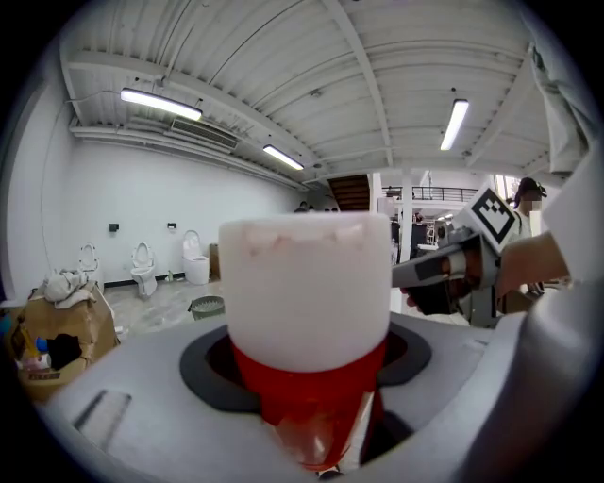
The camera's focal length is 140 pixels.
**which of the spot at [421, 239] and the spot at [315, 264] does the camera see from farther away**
spot at [421, 239]

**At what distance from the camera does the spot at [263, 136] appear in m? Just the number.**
2.34

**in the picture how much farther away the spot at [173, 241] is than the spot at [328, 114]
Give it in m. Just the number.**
0.33

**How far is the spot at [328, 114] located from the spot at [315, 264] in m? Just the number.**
2.62

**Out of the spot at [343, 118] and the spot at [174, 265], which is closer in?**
spot at [343, 118]

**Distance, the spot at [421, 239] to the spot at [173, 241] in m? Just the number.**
5.27

